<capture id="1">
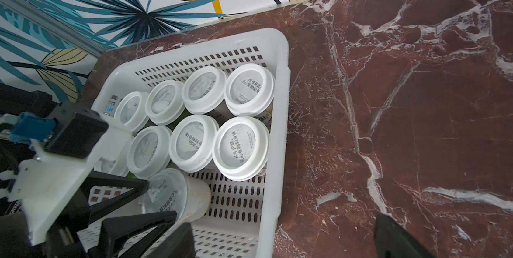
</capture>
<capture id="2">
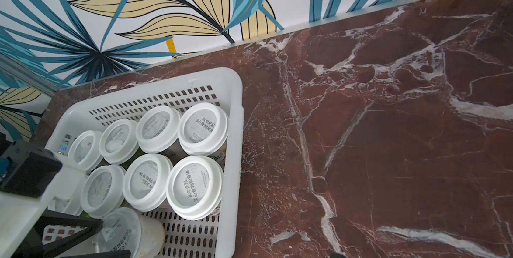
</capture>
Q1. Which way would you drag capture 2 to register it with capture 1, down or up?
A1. up

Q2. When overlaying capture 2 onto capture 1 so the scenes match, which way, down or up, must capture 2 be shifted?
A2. up

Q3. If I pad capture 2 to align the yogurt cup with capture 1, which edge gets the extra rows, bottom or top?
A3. bottom

